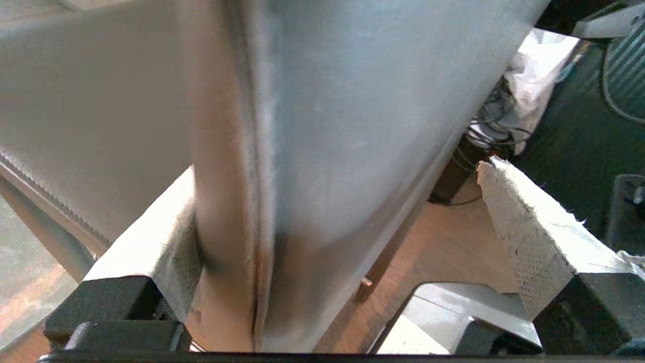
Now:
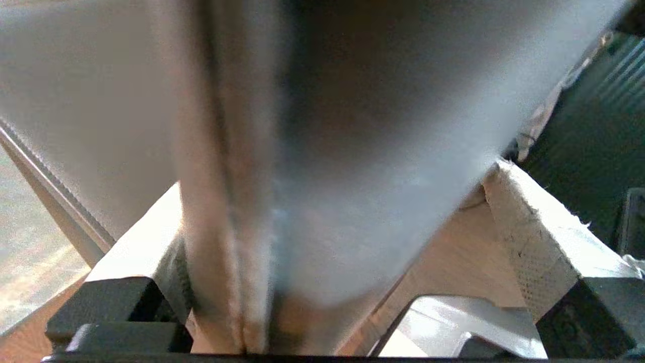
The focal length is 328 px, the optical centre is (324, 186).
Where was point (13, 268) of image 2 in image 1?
[30, 272]
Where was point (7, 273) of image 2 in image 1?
[25, 276]
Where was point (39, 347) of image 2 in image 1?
hidden
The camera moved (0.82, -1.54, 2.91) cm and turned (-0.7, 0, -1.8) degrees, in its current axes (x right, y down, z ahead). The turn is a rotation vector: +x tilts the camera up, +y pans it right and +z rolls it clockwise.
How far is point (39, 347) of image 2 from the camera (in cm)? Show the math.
Match in image 1: hidden, so can't triangulate
Estimated depth ≈ 60.1 cm
